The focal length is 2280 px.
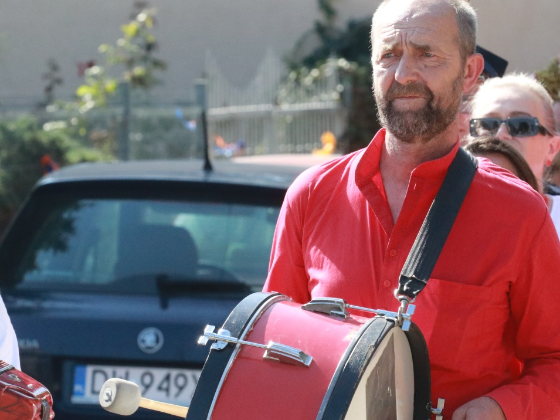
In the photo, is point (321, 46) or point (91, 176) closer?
point (91, 176)

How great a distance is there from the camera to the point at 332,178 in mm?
5659

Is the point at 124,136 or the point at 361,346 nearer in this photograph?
the point at 361,346

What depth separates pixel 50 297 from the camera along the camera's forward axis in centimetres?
902

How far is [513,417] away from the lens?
16.4 ft

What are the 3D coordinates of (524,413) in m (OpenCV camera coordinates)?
(0.54, 0.45, 5.03)

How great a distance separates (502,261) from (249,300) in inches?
25.8

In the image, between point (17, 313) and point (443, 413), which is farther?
point (17, 313)

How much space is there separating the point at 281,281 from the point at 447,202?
24.8 inches

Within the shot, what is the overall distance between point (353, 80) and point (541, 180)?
2357cm

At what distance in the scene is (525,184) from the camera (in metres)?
5.46

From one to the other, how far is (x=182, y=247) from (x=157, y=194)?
0.29 metres

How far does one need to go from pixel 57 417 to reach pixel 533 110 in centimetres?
218

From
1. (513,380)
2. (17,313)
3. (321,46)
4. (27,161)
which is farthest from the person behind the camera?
(321,46)

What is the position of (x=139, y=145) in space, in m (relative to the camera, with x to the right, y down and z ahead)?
(-1.27, -0.59, 20.70)

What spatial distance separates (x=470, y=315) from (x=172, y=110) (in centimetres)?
1600

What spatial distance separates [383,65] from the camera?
536 centimetres

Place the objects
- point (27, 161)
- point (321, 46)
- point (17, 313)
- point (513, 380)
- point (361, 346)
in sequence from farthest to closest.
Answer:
point (321, 46) > point (27, 161) > point (17, 313) > point (513, 380) > point (361, 346)

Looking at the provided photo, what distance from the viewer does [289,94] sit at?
29.9 metres

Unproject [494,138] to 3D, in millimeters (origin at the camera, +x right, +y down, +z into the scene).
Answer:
(642, -215, 6836)

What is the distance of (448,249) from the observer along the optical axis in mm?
5162

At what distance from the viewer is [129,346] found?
333 inches

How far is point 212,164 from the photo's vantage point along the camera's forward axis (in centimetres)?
1010
